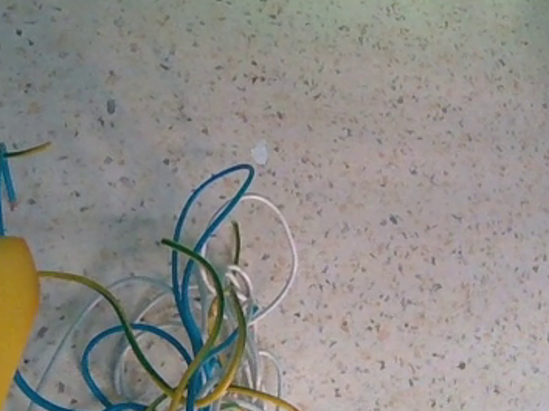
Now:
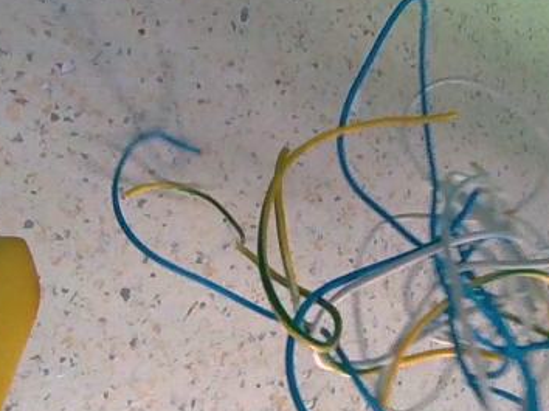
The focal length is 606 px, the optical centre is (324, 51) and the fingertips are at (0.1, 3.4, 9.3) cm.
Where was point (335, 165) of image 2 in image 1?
[255, 223]
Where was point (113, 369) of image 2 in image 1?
out of view
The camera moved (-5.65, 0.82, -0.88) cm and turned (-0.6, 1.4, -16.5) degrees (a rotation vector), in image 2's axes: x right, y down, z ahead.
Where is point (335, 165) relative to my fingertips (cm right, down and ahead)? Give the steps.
Same point in image 1: (255, 223)
Lens distortion: small
Corrected for the turn = (255, 223) rotated by (0.6, -1.4, 16.5) degrees = (195, 188)
Shift in x = 195 - 335 = -140 px
Pixels from centre = 195 - 324 = -129 px
Depth = (focal length · move right - pixels from centre · move ahead) / shift = (606 · (-5.65) - (-129) · (-0.88)) / (-140) = (-3423.9 - 113.52) / (-140) = -3537.42 / (-140) = 25.3 cm
Right of the camera = (x - centre x) · depth / focal length = (335 - 324) · 25.3 / 606 = 0.5 cm
Down from the camera = (y - centre y) · depth / focal length = (165 - 51) · 25.3 / 606 = 4.8 cm
Offset = (right, down, depth) - fingertips = (0.5, 4.8, 25.3) - (0.1, 3.4, 9.3) = (0.4, 1.4, 16.0) cm
If I closed now, would that point be between the fingertips? no
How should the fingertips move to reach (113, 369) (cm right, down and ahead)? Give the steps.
Same point in image 1: out of view, so can't triangulate
Depth by eye ≈ 18.8 cm
Right of the camera = (x - centre x) · depth / focal length = (113 - 324) · 18.8 / 606 = -6.5 cm
Down from the camera = (y - centre y) · depth / focal length = (369 - 51) · 18.8 / 606 = 9.9 cm
Offset = (right, down, depth) - fingertips = (-6.5, 9.9, 18.8) - (0.1, 3.4, 9.3) = (-6.6, 6.5, 9.5) cm
If I closed now, would that point be between the fingertips? no
